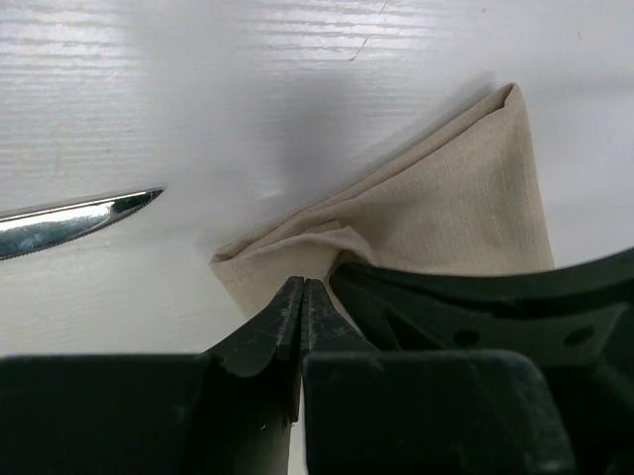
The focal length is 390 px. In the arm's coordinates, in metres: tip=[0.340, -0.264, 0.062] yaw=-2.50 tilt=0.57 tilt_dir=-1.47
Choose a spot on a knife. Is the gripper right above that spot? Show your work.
Knife: at (34, 230)
Spot straight below the gripper: (281, 246)
Gap right in the image ≈ -0.101 m
Gap up in the image ≈ 0.017 m
Image right, in the arm's axes = (cos(yaw), sin(yaw)) = (cos(-2.50), sin(-2.50)) = (-0.801, -0.598)
Image up, in the arm's axes = (-sin(yaw), cos(yaw)) = (0.598, -0.801)
Move = gap right × image right + gap up × image up = -0.101 × (-0.801, -0.598) + 0.017 × (0.598, -0.801) = (0.091, 0.047) m
Target = tip + move = (0.340, -0.264) + (0.091, 0.047) = (0.431, -0.217) m
Distance to move = √(0.091² + 0.047²) = 0.102 m
Lined up (within 0.02 m)? 0.102 ≥ 0.02, so no
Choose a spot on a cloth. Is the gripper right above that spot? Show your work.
Cloth: at (452, 207)
Spot straight below the gripper: (281, 246)
Gap right in the image ≈ 0.098 m
Gap up in the image ≈ 0.006 m
Image right, in the arm's axes = (cos(yaw), sin(yaw)) = (cos(-2.50), sin(-2.50)) = (-0.801, -0.598)
Image up, in the arm's axes = (-sin(yaw), cos(yaw)) = (0.598, -0.801)
Move = gap right × image right + gap up × image up = 0.098 × (-0.801, -0.598) + 0.006 × (0.598, -0.801) = (-0.075, -0.063) m
Target = tip + move = (0.340, -0.264) + (-0.075, -0.063) = (0.265, -0.327) m
Distance to move = √((-0.075)² + (-0.063)²) = 0.098 m
Lined up (within 0.02 m)? 0.098 ≥ 0.02, so no
